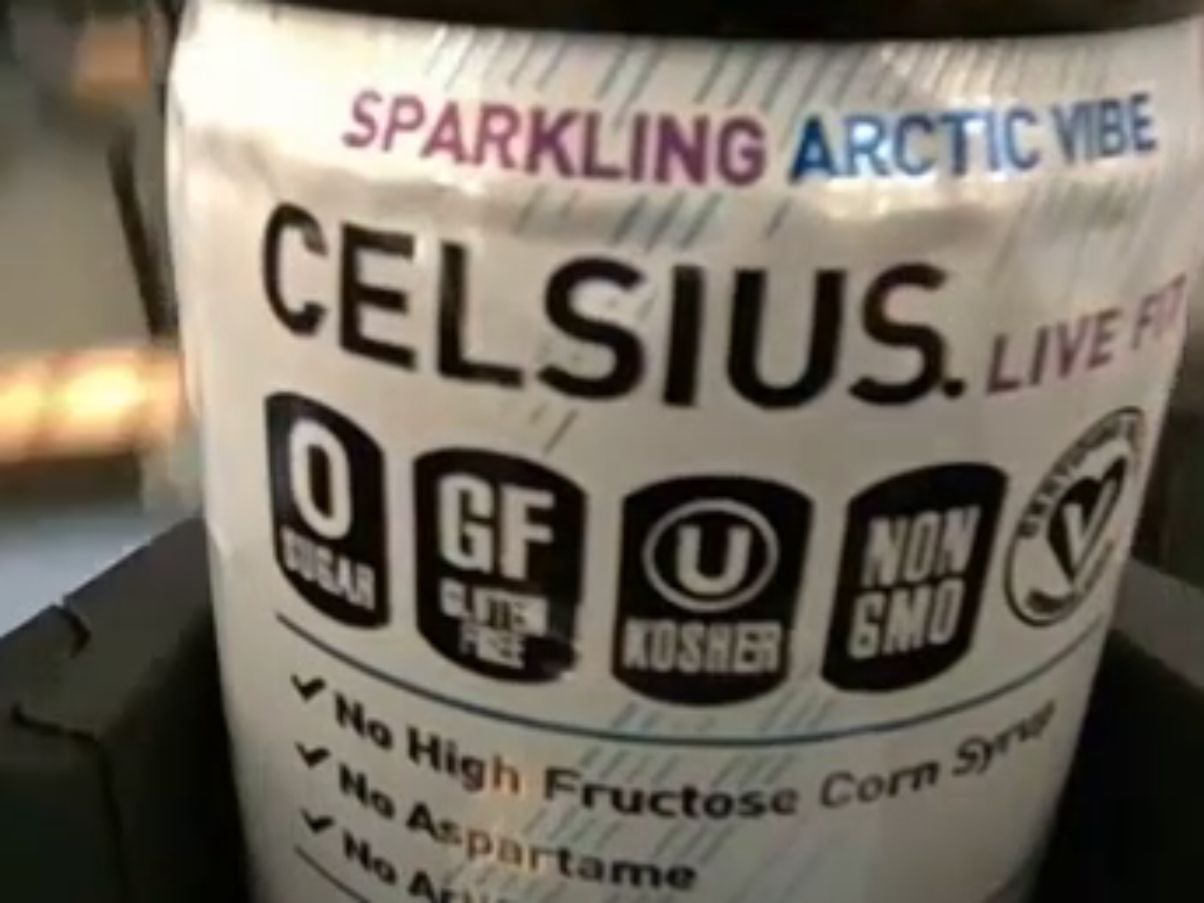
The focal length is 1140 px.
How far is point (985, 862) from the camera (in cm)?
6.5
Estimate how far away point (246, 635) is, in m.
0.067
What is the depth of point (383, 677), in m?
0.060
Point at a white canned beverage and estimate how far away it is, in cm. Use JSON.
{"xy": [691, 215], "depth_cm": 5.0}
